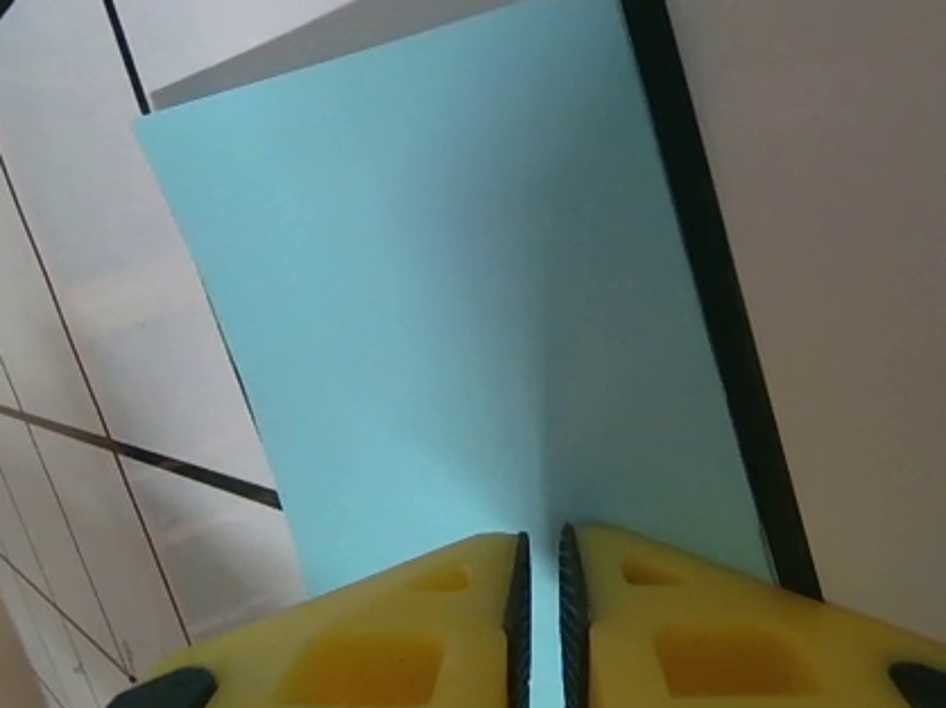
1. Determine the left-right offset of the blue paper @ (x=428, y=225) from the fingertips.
1.3 centimetres to the left
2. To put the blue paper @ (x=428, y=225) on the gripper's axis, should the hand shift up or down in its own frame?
up
